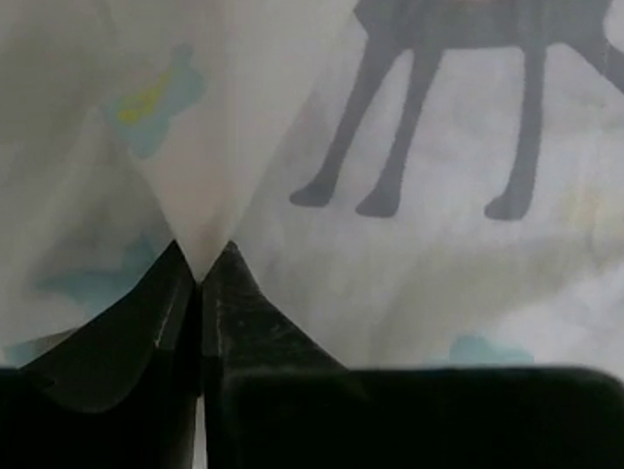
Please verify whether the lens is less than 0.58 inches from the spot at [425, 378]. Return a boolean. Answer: false
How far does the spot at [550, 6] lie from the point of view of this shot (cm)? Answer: about 13.4 centimetres
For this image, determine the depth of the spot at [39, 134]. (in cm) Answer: about 14.6 centimetres
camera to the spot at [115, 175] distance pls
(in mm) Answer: about 147 millimetres
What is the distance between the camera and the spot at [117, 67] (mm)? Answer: about 142 millimetres
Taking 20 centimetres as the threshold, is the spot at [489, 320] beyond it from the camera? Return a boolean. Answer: false
